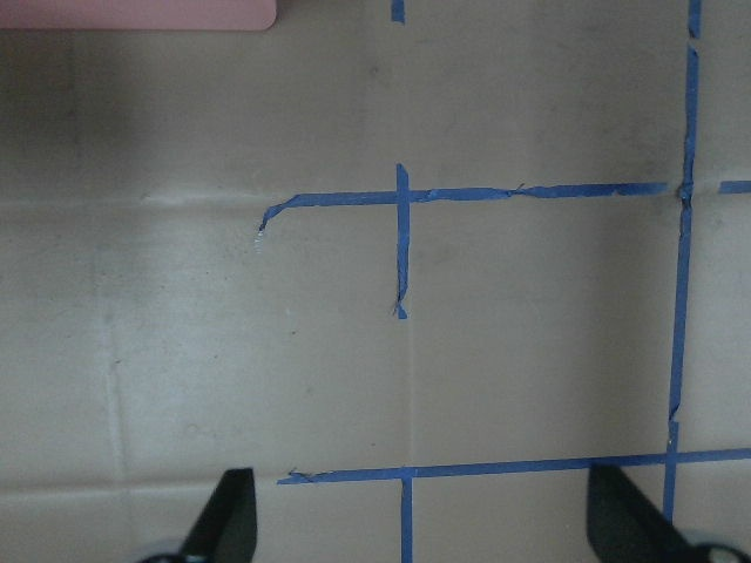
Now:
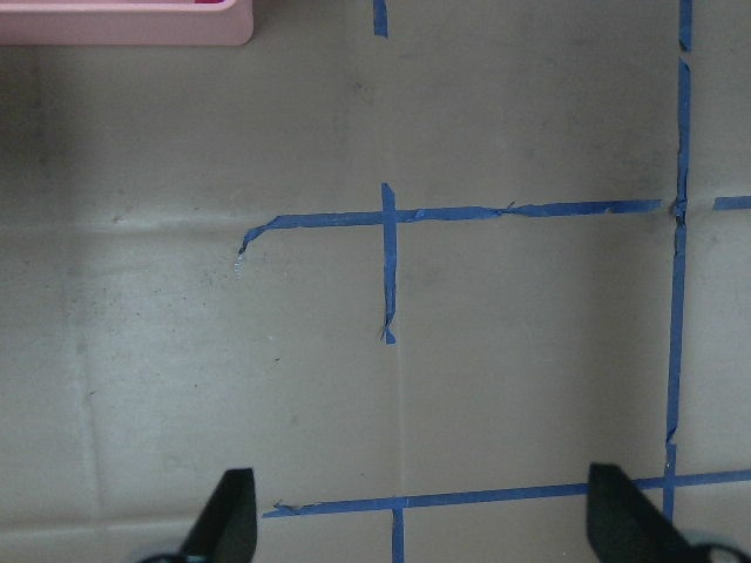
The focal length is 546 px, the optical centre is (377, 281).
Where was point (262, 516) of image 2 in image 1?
[277, 483]
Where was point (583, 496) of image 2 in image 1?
[586, 475]
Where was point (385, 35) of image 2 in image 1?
[402, 21]
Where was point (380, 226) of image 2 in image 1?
[394, 206]
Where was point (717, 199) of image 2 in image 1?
[723, 183]
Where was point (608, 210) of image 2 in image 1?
[615, 192]
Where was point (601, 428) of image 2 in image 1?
[605, 405]
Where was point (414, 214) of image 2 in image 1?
[427, 194]
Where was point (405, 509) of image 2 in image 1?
[414, 479]
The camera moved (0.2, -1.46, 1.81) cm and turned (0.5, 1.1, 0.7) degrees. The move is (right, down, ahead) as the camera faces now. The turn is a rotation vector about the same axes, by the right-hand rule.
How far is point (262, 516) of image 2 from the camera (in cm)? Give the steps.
In image 1: (277, 483)
Lens distortion: small
Corrected for the turn = (277, 483) rotated by (-0.5, -1.1, -0.7) degrees = (268, 490)
Shift in y = 490 - 516 = -26 px
Pixels from centre = 490 - 281 = 209 px
Depth = (focal length * move down - pixels from centre * move ahead) / shift = (546 * (-1.46) - 209 * 1.81) / (-26) = (-797.16 - 378.29) / (-26) = -1175.45 / (-26) = 45.2 cm
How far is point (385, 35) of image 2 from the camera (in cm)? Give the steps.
In image 1: (402, 21)
Lens distortion: small
Corrected for the turn = (402, 21) rotated by (-0.5, -1.1, -0.7) degrees = (388, 27)
Shift in y = 27 - 35 = -8 px, too small to triangulate
Estimated depth ≈ 41.0 cm
